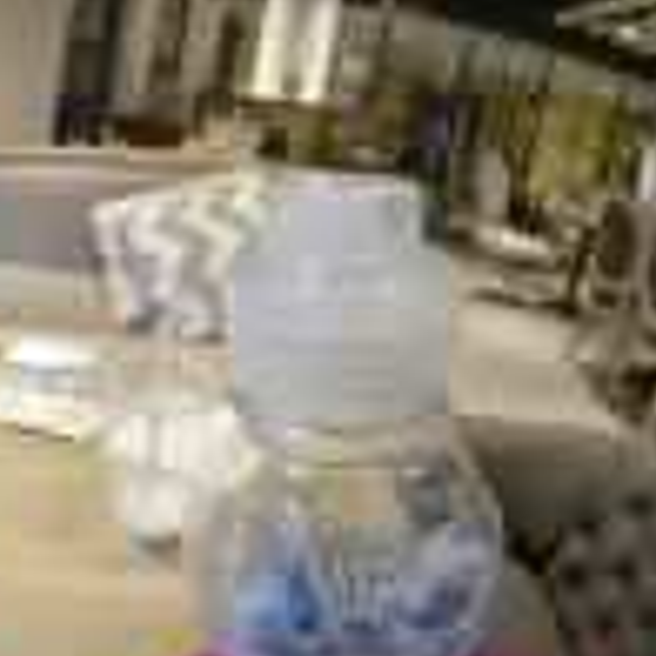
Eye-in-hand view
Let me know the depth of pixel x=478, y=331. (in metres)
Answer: Depth: 3.369 metres.
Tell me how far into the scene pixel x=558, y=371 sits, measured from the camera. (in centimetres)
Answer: Somewhere near 299.8 centimetres.
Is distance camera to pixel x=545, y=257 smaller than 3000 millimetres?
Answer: no
